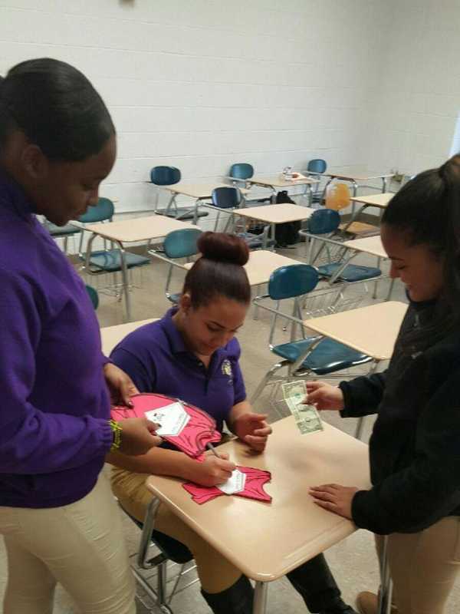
Work out how far the blue plastic chair @ (303,347) is from the camera's viewpoint. In feet, please.
Answer:
10.3ft.
Work out how far the wooden desk top @ (289,506) is from the camera's viewpoint. In feet, please.
Answer:
6.2ft.
Work out how far the point at (418,344) is from the camera's viewpoint. In feet, please.
Answer:
5.8ft.
